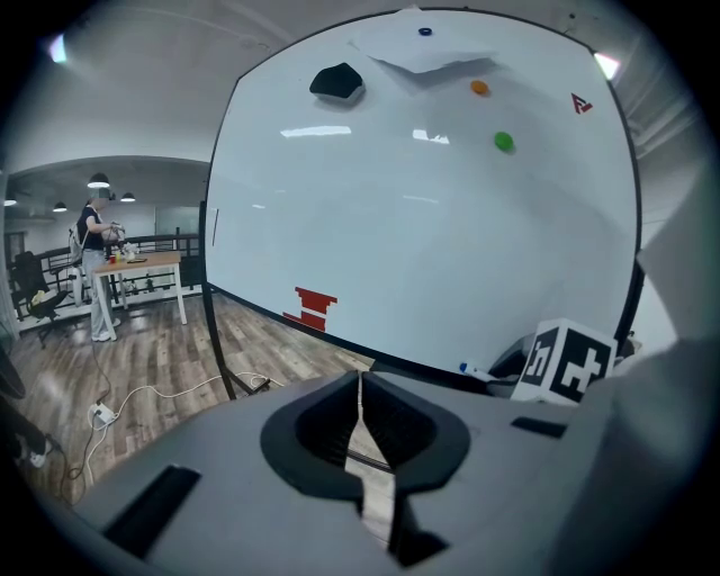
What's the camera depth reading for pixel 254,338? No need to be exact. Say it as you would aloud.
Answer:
one hundred seventy centimetres
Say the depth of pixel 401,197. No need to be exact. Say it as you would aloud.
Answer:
twenty-five centimetres
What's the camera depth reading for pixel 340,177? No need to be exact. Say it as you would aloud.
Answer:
twenty-eight centimetres
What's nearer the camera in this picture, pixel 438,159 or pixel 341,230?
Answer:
pixel 438,159
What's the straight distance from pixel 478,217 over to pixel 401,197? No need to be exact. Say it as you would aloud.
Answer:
thirteen centimetres
